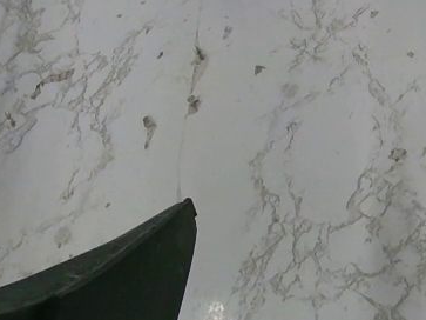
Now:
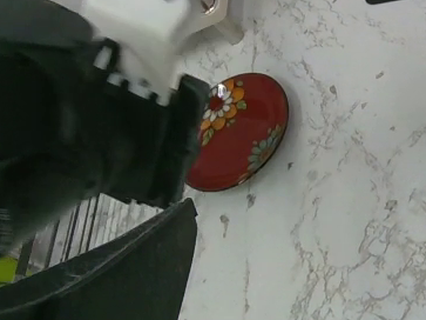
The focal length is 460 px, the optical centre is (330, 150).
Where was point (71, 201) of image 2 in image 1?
moved
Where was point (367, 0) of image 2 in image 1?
out of view
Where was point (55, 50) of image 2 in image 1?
moved
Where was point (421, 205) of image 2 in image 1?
out of view
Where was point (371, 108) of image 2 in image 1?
[384, 21]
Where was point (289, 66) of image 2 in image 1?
out of view
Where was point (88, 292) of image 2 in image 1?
on the gripper
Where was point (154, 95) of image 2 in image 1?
moved
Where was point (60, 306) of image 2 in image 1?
on the gripper
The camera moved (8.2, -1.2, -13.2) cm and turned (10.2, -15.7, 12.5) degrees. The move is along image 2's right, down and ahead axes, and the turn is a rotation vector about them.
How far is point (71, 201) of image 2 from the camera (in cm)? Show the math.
In image 1: it moved, so can't triangulate
Depth by eye ≈ 23.6 cm
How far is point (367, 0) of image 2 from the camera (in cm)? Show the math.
In image 1: out of view, so can't triangulate
Depth by eye ≈ 57.0 cm
